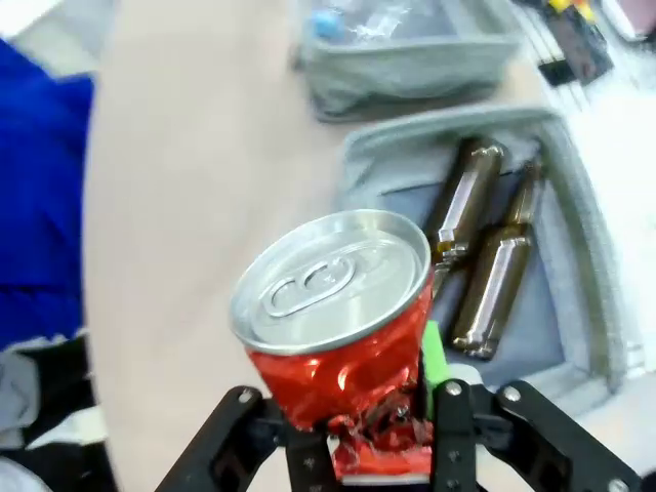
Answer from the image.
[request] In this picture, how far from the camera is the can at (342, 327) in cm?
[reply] 7.7
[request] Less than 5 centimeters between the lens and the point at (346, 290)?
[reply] no
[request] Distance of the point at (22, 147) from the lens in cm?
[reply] 37.5
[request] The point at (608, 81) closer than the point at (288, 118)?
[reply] no
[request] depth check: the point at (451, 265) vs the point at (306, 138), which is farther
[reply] point at (306, 138)
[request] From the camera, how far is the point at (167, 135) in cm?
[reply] 41.6
